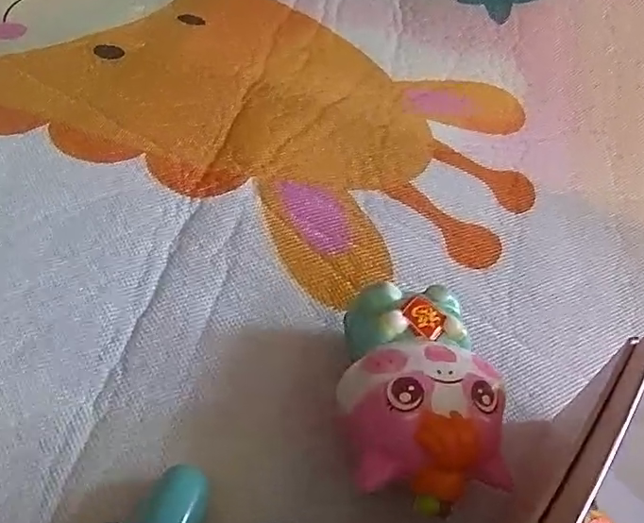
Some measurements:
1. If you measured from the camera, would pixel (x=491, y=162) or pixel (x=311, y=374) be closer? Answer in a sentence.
It looks like pixel (x=311, y=374) is nearer.
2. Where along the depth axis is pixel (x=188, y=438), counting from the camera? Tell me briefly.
Roughly 193 millimetres from the viewpoint.
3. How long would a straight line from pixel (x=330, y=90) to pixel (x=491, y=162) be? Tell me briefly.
Around 80 millimetres.
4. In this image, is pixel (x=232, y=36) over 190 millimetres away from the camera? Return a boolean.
true
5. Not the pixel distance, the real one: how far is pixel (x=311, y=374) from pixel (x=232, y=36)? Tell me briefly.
About 197 millimetres apart.
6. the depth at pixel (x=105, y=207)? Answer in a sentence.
Pixel (x=105, y=207) sits about 239 millimetres away.
